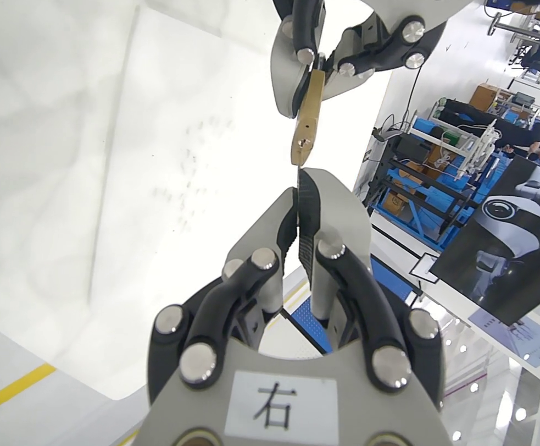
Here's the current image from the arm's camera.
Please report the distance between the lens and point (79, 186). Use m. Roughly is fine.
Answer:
0.2 metres.
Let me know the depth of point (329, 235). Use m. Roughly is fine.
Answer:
0.1 metres.
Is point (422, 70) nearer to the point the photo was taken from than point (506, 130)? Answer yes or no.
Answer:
Yes.
